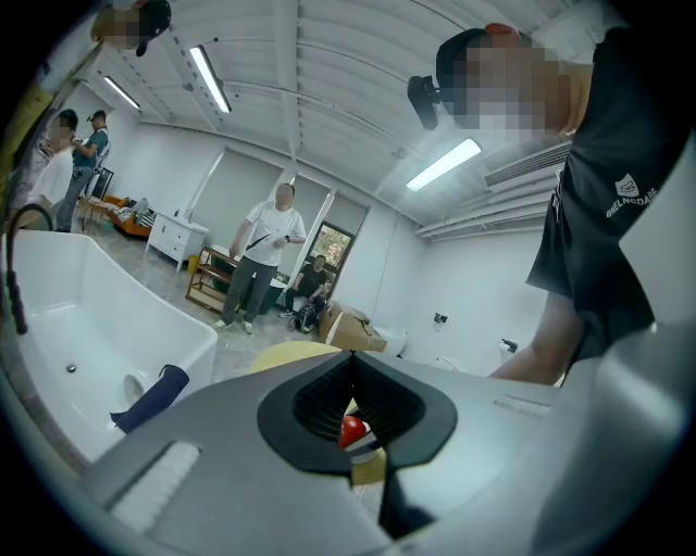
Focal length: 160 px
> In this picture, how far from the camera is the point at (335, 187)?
3.1 m
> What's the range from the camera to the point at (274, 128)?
2.2 m
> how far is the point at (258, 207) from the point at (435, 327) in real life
3.0 m
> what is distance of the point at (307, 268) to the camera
3.0 m
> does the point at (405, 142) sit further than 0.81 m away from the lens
yes
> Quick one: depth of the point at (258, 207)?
1.5 m
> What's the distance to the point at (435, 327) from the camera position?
2.4 m
